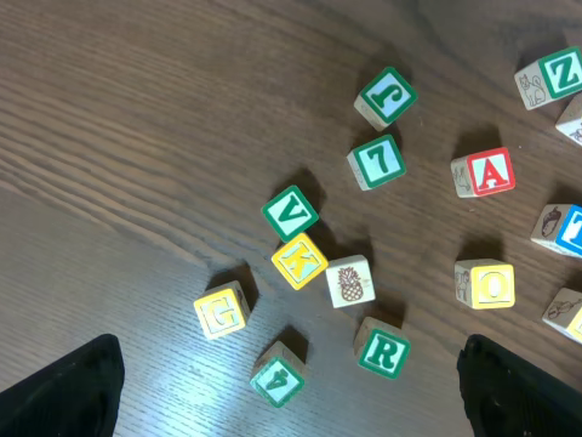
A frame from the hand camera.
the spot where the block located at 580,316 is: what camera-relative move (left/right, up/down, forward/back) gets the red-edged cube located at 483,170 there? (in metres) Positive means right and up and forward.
[0.069, -0.101, 0.001]
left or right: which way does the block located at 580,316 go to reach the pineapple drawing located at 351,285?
left
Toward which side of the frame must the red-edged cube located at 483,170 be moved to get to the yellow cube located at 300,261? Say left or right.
left
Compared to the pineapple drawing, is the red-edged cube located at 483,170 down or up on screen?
up
